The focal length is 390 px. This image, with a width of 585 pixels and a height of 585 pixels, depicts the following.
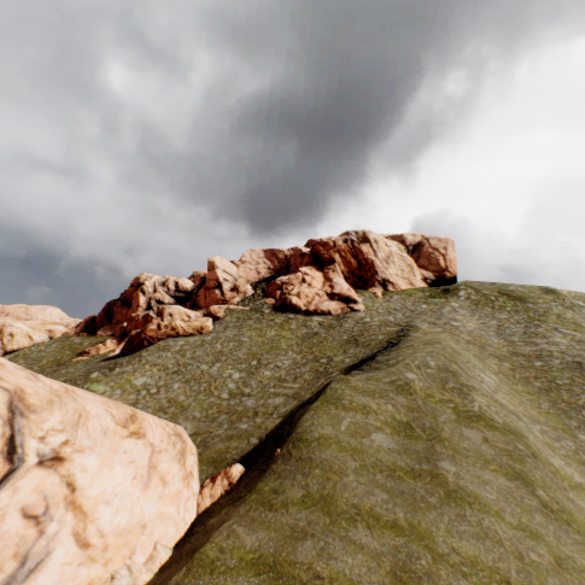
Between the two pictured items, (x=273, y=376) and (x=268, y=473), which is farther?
(x=273, y=376)

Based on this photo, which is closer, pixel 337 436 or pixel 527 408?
pixel 337 436

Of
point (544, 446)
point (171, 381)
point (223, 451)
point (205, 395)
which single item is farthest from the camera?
point (171, 381)

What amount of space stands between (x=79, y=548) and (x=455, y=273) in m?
67.3

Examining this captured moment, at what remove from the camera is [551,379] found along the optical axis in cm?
3175

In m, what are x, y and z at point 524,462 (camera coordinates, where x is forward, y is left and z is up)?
(16.97, -9.89, -7.34)

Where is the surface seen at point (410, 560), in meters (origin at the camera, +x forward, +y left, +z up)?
(10.61, -3.20, -7.34)

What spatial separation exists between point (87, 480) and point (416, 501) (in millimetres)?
10614

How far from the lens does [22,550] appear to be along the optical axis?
29.5 feet

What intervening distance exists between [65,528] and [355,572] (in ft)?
25.4

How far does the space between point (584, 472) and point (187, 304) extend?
57344 mm

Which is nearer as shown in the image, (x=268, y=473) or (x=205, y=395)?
(x=268, y=473)

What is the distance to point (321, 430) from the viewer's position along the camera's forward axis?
17.5 metres

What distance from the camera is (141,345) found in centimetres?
4485

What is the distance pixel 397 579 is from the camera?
394 inches

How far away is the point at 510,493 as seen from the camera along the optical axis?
14836 millimetres

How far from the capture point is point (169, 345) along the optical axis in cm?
4287

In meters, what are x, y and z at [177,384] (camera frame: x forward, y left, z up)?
(35.05, 10.64, -8.56)

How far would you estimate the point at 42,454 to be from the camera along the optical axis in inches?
394

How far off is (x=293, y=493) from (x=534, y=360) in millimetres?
31693

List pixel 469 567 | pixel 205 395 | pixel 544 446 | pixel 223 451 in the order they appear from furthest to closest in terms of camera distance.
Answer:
pixel 205 395, pixel 223 451, pixel 544 446, pixel 469 567

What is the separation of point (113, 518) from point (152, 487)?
2139mm

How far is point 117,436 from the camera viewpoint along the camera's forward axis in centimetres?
1302
